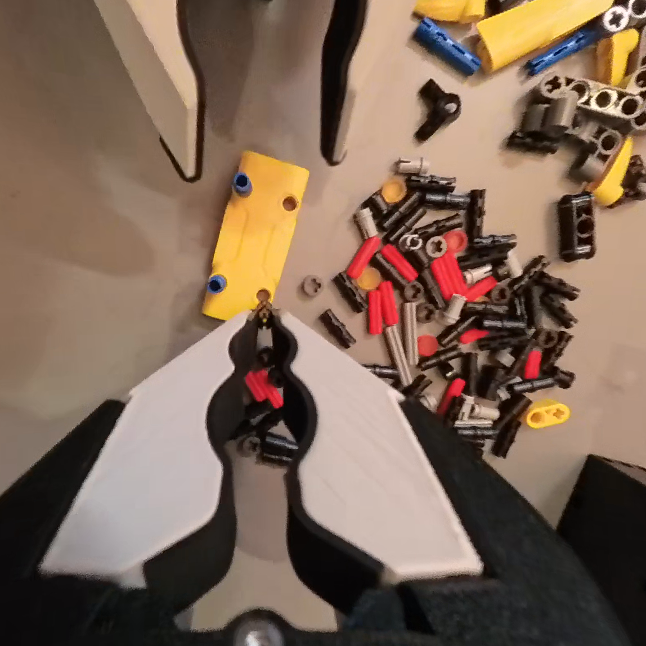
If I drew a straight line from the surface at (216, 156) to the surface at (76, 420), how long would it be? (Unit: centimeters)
11.1cm
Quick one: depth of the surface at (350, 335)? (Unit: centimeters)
16.9cm
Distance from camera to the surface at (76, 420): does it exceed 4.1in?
Yes
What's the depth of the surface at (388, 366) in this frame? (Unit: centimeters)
17.4cm
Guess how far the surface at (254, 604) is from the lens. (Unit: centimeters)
18.3cm
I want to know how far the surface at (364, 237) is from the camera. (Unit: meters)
0.166m
